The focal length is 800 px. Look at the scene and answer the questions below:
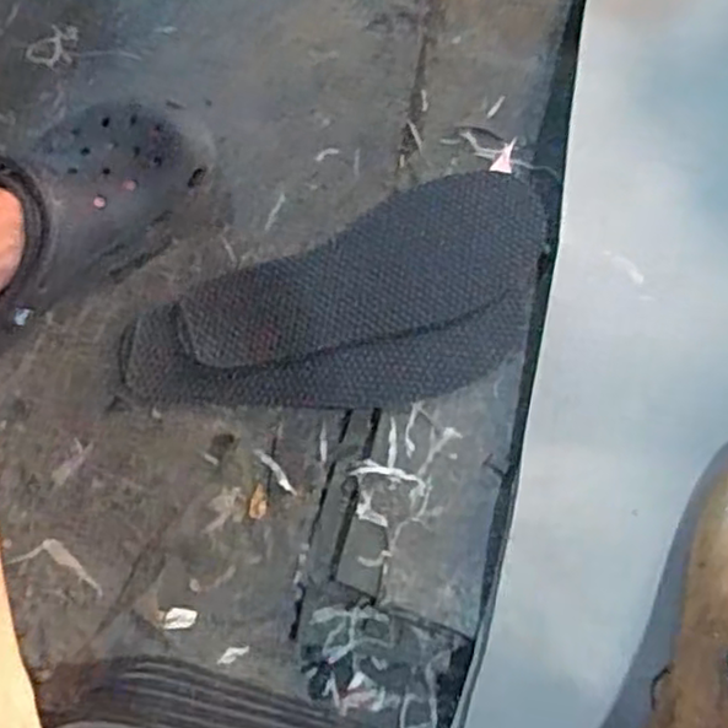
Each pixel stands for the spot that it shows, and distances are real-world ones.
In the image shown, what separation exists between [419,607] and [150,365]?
0.734ft

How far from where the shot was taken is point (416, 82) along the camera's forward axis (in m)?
0.57

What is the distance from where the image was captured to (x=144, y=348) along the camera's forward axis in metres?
0.53

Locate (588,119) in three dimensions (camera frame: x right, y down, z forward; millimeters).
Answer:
(162, -177, 562)

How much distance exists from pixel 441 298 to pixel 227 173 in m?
0.17

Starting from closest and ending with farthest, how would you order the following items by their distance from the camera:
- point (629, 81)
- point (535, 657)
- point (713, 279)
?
point (535, 657)
point (713, 279)
point (629, 81)

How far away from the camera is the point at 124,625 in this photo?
492 mm

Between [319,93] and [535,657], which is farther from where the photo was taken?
[319,93]

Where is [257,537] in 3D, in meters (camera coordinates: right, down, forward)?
(-0.064, 0.102, 0.495)

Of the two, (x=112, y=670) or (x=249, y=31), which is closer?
(x=112, y=670)

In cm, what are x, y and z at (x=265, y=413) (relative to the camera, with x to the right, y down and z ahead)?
(-6.1, 3.0, 50.9)

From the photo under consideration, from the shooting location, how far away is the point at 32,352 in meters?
0.53

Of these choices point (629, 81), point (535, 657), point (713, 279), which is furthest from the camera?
point (629, 81)

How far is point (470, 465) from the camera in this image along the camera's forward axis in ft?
1.61

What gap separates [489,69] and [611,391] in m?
0.26

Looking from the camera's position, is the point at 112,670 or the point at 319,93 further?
the point at 319,93

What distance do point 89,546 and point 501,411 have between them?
26.3 cm

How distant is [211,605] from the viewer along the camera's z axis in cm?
49.3

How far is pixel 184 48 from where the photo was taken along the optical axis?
1.869 feet

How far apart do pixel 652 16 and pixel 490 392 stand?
332mm

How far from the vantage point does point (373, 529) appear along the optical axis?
0.49m

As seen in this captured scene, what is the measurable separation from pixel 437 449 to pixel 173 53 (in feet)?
1.13

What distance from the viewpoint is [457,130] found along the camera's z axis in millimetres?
569
